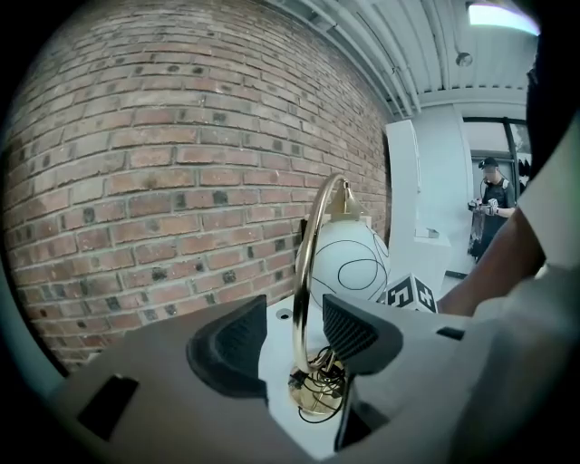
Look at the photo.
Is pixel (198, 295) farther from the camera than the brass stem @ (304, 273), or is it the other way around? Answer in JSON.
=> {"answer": "pixel (198, 295)"}
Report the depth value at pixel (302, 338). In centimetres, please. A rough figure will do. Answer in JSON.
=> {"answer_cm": 8}
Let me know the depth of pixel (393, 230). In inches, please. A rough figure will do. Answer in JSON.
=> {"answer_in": 45}
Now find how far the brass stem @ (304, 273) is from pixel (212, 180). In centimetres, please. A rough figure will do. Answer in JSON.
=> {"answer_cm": 35}
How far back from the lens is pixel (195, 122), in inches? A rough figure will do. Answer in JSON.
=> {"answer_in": 10}
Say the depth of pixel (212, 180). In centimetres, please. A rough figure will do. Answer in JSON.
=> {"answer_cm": 32}
